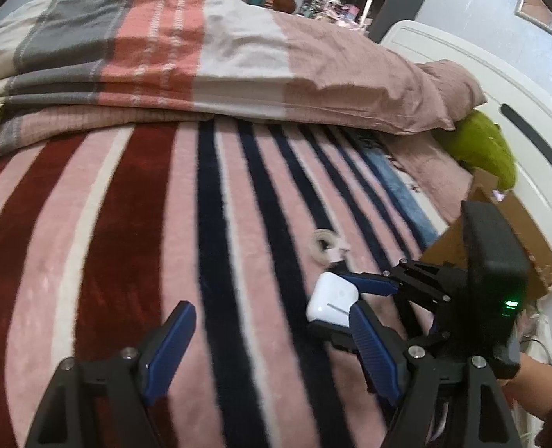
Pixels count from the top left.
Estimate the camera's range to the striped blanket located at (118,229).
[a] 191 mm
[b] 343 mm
a
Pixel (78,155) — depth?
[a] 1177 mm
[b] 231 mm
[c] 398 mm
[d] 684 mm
b
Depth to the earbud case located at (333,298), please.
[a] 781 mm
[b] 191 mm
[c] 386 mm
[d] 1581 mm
b
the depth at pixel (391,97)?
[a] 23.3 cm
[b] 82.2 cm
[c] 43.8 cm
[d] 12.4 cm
c
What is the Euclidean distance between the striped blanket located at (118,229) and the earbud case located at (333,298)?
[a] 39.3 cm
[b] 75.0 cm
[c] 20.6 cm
c
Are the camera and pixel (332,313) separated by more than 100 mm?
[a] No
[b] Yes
b
